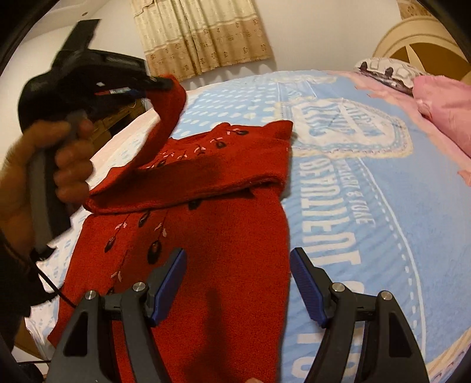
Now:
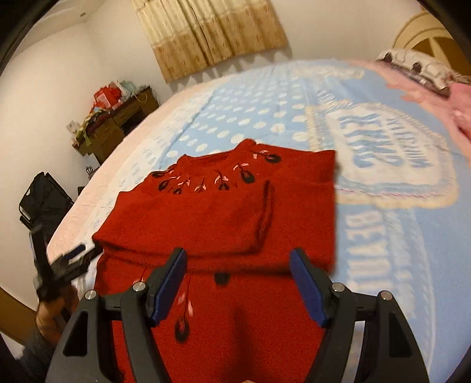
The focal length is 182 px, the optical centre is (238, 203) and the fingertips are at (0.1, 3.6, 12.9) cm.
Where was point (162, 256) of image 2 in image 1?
[143, 206]
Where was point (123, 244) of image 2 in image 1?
[109, 202]
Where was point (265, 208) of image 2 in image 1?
[233, 163]
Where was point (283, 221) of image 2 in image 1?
[247, 168]
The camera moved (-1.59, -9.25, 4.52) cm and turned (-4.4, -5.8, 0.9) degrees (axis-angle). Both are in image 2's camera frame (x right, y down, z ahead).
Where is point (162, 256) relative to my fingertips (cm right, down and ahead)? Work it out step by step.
In image 1: (143, 206)
Lens distortion: too large to triangulate
Estimated depth ≈ 22.0 cm
Right of the camera ≈ -10.1 cm
Down from the camera ≈ 7.1 cm
From the fingertips = (right, down, depth) - fingertips = (-10.1, 7.1, 22.0) - (0.1, 3.6, 12.9) = (-10.2, 3.5, 9.1) cm
Would the fingertips close on that exact spot? no
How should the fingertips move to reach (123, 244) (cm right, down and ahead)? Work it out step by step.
In image 1: (109, 202)
Lens distortion: too large to triangulate
Estimated depth ≈ 25.2 cm
Right of the camera ≈ -19.0 cm
Down from the camera ≈ 6.8 cm
From the fingertips = (right, down, depth) - fingertips = (-19.0, 6.8, 25.2) - (0.1, 3.6, 12.9) = (-19.1, 3.2, 12.3) cm
Would the fingertips close on that exact spot? no
